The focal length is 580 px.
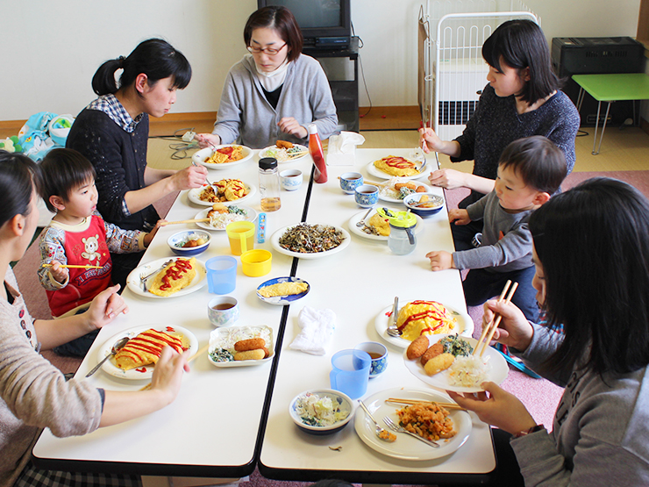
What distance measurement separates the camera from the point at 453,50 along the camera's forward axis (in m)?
4.91

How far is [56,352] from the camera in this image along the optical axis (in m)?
2.22

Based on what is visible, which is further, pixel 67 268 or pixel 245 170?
pixel 245 170

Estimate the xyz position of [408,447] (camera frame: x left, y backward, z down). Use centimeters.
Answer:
(-16, -112, 39)

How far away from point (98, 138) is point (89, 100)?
3318 millimetres

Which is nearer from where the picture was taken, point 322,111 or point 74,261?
point 74,261

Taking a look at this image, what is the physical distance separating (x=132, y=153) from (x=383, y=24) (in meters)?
3.22

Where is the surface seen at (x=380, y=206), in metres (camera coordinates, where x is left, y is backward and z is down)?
(-0.20, -2.14, -0.13)

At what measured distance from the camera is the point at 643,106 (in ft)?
15.5

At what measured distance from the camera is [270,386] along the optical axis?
50.9 inches

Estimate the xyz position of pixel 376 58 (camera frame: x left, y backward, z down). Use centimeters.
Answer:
(-45, -506, -160)

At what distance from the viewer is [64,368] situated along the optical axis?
2263mm

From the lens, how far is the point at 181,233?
1955 millimetres

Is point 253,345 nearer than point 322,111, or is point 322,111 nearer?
point 253,345

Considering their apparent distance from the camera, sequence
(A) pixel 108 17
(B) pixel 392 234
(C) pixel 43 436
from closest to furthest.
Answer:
1. (C) pixel 43 436
2. (B) pixel 392 234
3. (A) pixel 108 17

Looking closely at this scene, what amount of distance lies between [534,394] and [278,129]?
1782mm

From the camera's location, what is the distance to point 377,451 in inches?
44.1

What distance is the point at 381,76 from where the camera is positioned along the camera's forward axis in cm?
514

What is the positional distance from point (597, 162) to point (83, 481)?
3.90 metres

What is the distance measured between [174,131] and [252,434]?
4380 millimetres

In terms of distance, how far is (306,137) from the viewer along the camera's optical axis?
9.60 ft

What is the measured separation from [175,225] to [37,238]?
1863 mm

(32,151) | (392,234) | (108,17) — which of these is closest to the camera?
(392,234)
